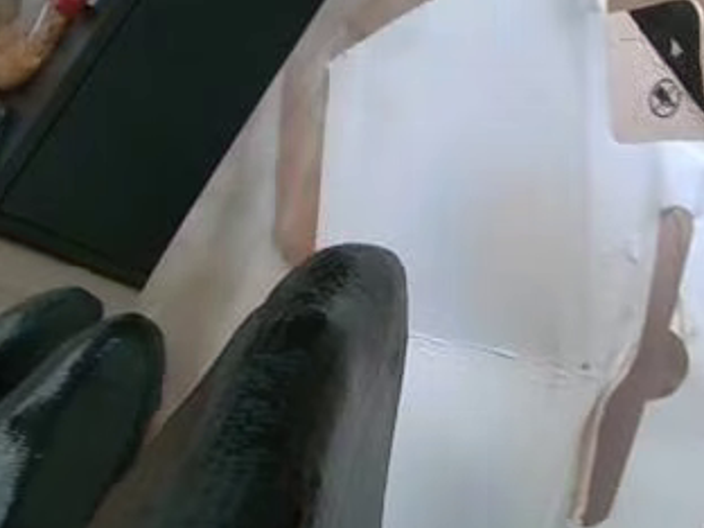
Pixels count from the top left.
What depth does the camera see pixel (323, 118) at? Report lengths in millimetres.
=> The distance from the camera to pixel (323, 118) is 205 millimetres.
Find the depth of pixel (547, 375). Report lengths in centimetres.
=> Pixel (547, 375) is at a depth of 11 centimetres.
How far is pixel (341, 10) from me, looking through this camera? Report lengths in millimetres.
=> From the lens, pixel (341, 10) is about 219 millimetres away.
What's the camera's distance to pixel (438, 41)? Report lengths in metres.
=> Relative to the camera, pixel (438, 41) sits at a depth of 0.15 metres.
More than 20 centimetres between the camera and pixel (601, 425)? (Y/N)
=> N
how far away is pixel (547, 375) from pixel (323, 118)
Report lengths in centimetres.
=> The straight-line distance between pixel (323, 118) and pixel (547, 375) is 11 centimetres.
